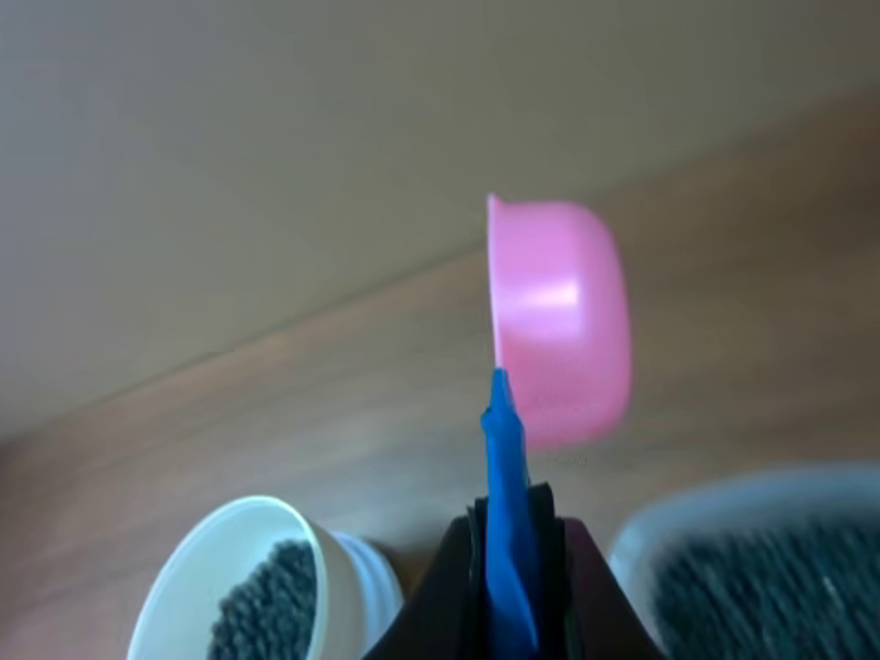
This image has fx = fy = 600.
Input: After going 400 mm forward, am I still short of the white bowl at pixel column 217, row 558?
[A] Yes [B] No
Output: [B]
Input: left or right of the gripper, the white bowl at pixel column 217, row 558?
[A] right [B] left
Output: [B]
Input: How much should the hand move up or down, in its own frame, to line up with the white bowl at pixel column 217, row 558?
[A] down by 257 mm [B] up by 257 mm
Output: [A]
